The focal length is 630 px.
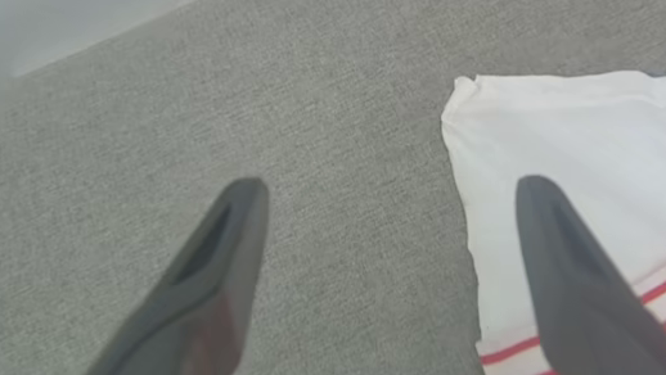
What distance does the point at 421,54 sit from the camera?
0.318 metres

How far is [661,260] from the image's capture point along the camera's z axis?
0.248 meters

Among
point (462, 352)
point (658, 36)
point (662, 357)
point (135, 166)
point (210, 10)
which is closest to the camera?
point (662, 357)

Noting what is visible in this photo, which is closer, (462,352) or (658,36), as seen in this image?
(462,352)

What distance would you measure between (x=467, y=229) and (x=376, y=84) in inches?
3.55

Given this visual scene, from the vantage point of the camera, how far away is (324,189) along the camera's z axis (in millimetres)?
299

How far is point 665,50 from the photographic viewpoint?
28.8 cm

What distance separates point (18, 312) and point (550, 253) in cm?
28.7

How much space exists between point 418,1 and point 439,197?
4.58 inches

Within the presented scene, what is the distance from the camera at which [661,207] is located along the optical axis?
0.253m

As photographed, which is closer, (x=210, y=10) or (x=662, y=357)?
(x=662, y=357)

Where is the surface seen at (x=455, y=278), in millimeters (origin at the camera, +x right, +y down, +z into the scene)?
(53, 38, 269)

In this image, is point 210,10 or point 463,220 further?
point 210,10

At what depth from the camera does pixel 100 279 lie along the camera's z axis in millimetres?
307

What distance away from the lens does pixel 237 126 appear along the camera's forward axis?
1.070 ft

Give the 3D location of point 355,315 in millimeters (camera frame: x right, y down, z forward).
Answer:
(11, 54, 273)

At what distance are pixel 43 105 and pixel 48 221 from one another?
0.241 ft

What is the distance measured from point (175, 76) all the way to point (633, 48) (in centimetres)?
23.9

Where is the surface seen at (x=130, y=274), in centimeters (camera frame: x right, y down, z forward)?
(-9.0, 3.9, 30.4)

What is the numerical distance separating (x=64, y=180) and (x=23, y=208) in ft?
0.078

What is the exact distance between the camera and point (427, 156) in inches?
11.57

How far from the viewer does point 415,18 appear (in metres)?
0.330

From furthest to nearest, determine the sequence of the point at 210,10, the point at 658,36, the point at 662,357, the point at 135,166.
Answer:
1. the point at 210,10
2. the point at 135,166
3. the point at 658,36
4. the point at 662,357
